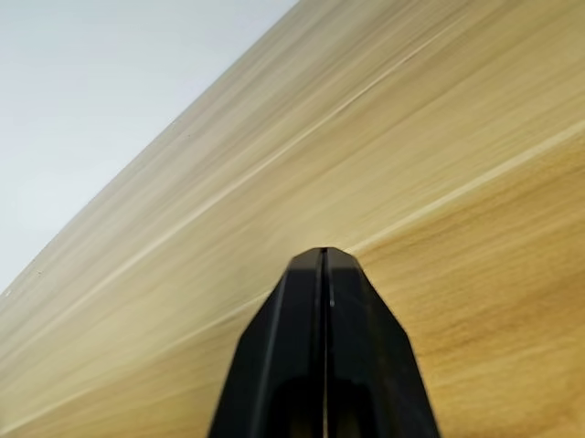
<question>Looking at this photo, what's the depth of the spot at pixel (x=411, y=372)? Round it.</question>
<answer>It's roughly 6 centimeters from the lens.</answer>
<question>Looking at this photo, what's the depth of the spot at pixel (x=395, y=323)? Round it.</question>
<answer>It's roughly 7 centimeters from the lens.</answer>
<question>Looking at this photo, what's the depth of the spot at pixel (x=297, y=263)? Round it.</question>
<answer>It's roughly 8 centimeters from the lens.</answer>
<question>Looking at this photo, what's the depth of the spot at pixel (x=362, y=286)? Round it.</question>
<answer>It's roughly 7 centimeters from the lens.</answer>
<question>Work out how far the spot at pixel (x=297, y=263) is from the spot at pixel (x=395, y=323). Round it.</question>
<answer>Just about 3 centimeters.</answer>
